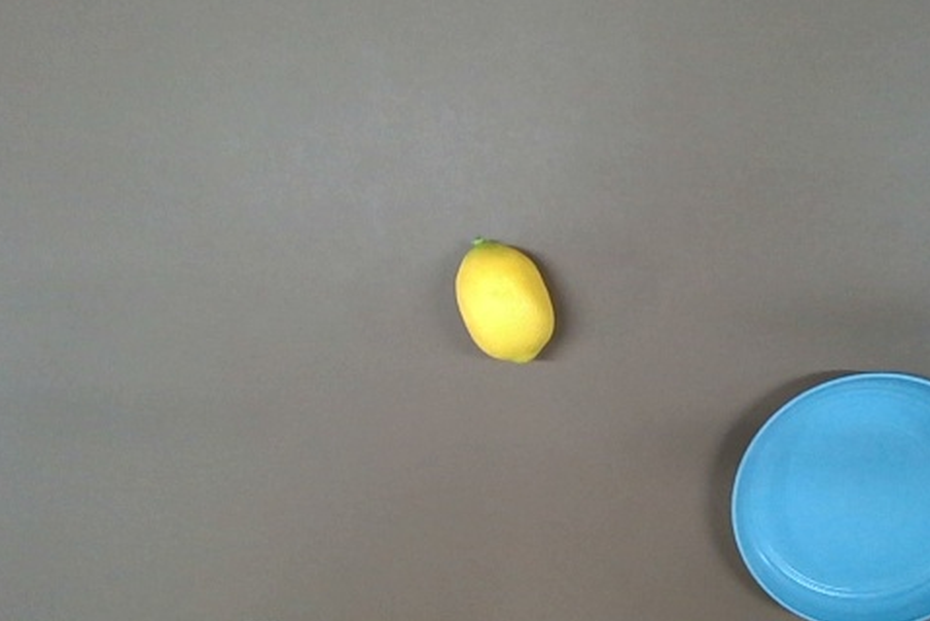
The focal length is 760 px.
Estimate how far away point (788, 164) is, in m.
0.526
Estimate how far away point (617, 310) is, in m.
0.558
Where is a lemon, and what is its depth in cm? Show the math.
Location: (499, 287)
Opposite edges: (478, 238), (527, 360)
Apparent size = √((527 − 478)² + (360 − 238)²) = 131 px
Real size ≈ 9.4 cm
Depth = focal length × real size ÷ apparent size = 760 × 9.4 ÷ 131 = 54.5 cm
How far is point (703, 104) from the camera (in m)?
0.524
